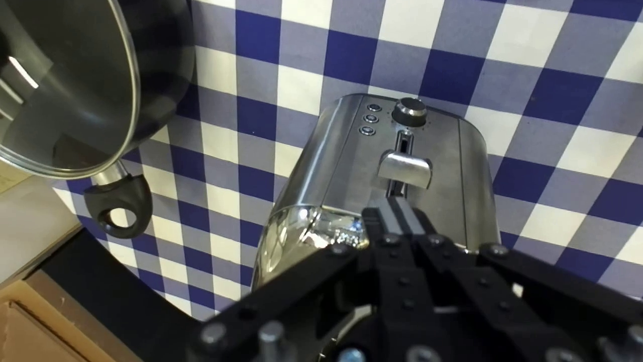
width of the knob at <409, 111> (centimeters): 2.5
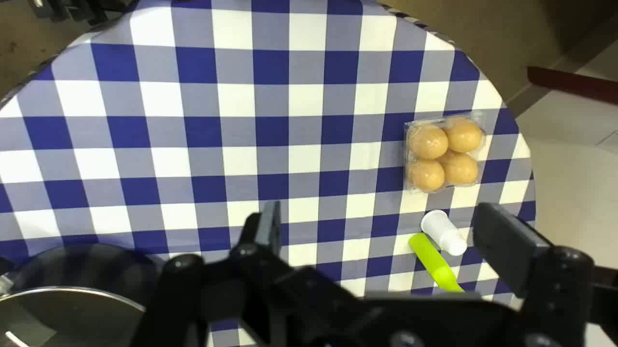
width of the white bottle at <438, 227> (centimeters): 3.9
